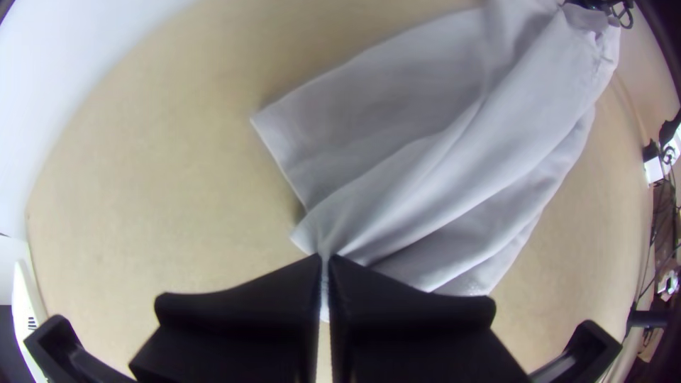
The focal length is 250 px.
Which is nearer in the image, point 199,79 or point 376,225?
point 376,225

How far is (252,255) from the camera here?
12.7 centimetres

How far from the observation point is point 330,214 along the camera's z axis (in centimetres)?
13.0

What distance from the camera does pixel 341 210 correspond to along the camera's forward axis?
129 millimetres

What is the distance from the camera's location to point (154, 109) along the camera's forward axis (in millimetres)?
149

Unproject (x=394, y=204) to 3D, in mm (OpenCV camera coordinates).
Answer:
(37, 4, 125)

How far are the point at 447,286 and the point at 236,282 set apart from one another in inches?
4.79

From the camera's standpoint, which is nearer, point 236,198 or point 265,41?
point 236,198

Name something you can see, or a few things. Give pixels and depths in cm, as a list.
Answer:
- t-shirt [440,171]: 13.1 cm

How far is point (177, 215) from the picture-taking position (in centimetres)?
13.3

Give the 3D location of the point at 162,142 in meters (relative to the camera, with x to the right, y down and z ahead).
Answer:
(-0.114, -0.038, 0.143)

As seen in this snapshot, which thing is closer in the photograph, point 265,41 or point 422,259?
point 422,259

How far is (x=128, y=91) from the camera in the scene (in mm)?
156

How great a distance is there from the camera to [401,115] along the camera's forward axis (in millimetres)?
144

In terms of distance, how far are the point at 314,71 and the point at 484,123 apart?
12.2 centimetres

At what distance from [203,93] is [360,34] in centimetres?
12.6

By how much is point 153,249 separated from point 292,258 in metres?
0.094

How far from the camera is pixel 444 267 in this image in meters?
0.124
